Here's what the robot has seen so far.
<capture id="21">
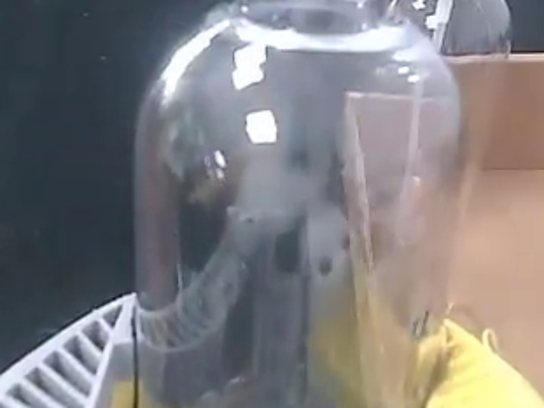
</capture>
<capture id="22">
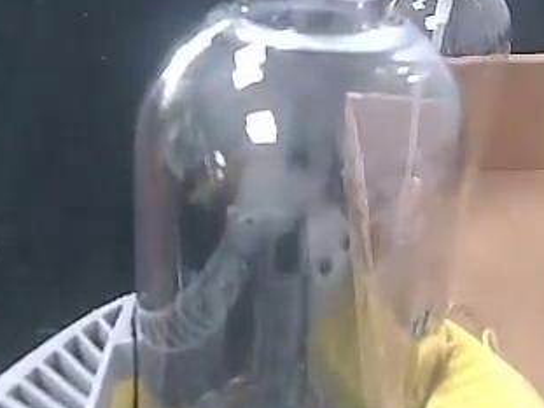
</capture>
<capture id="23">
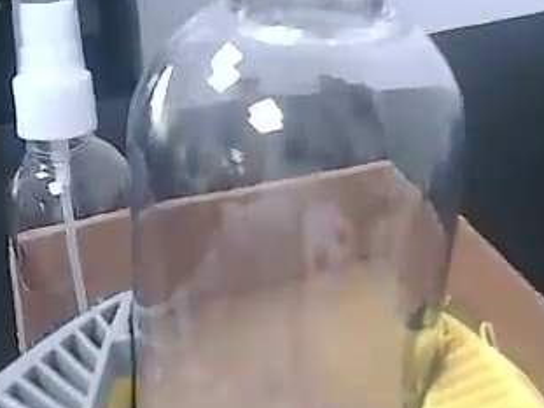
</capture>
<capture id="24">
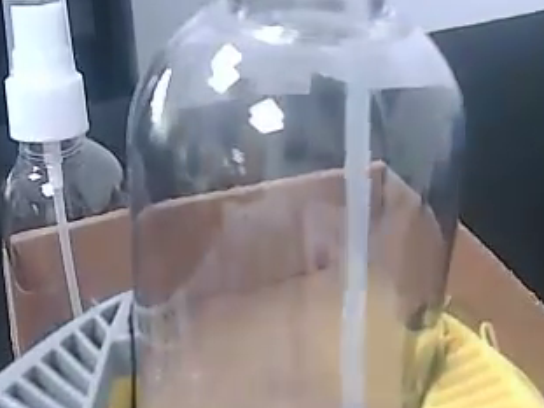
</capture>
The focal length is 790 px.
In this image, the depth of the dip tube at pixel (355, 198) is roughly 8.9 centimeters.
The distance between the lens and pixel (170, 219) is 9.6 centimeters.
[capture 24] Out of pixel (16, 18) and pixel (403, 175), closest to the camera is pixel (403, 175).
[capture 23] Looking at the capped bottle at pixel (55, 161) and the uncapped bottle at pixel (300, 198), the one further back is the capped bottle.
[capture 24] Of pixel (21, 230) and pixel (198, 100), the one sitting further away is pixel (21, 230).
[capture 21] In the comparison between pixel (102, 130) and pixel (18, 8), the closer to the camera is pixel (102, 130).
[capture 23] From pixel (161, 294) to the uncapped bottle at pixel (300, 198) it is 2.4 centimeters.
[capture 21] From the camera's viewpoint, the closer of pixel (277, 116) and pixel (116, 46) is pixel (277, 116).
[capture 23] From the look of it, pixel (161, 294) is 9.9 centimeters from the camera.
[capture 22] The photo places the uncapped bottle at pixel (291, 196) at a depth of 9.2 centimeters.
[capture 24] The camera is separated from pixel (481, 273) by 28.7 centimeters.
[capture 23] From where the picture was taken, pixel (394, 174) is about 8.9 centimeters away.
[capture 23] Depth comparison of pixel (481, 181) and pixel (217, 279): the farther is pixel (481, 181).
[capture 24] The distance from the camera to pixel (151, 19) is 179.0 centimeters.
